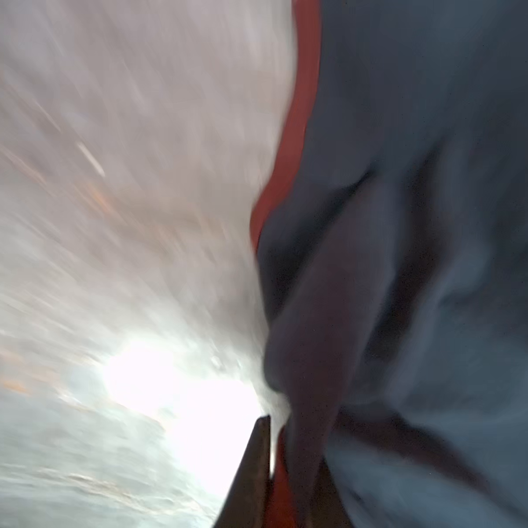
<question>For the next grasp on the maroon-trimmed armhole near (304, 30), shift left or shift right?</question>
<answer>right</answer>
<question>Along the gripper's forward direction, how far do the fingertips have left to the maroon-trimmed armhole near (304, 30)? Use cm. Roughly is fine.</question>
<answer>15</answer>
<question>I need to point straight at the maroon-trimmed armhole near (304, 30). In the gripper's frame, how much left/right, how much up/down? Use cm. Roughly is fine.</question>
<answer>right 2; up 12</answer>
